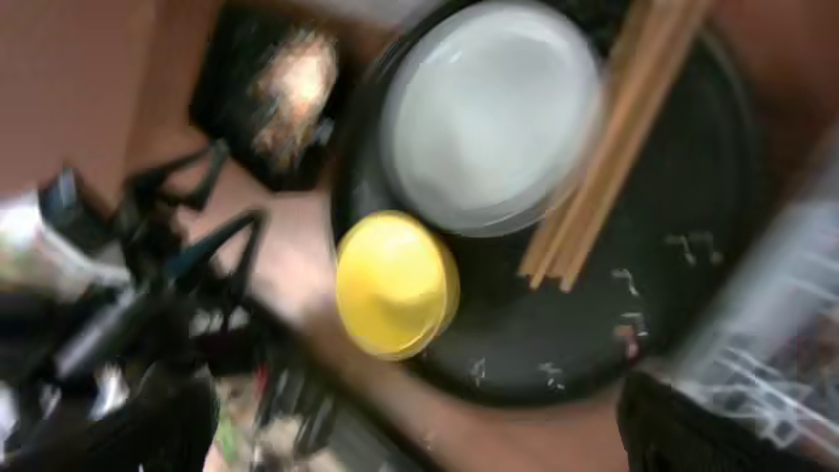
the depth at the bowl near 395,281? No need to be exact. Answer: The depth is 42 centimetres.
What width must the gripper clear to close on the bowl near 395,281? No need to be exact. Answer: Around 12 centimetres, I'd say.
